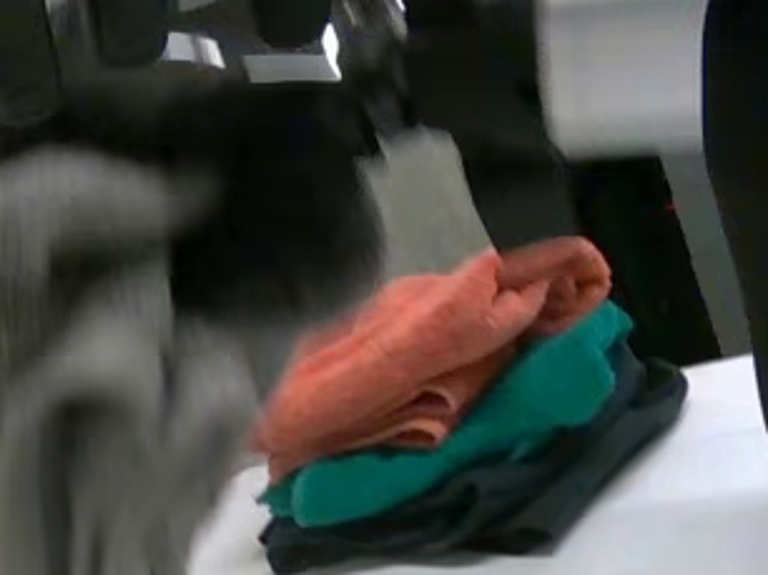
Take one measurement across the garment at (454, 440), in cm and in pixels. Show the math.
Real span ≈ 20.6 cm
Edges: (302, 524), (607, 356)
Apparent span = sqrt((607 - 302)^2 + (524 - 356)^2) = 348 px
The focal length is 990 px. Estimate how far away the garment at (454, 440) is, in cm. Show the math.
Distance from the camera = focal length * real span / apparent span = 990 * 20.6 / 348 = 58.6 cm
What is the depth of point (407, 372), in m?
0.558
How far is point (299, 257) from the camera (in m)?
0.280
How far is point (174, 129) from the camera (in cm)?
27.3
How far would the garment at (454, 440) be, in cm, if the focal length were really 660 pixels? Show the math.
Distance from the camera = focal length * real span / apparent span = 660 * 20.6 / 348 = 39.1 cm
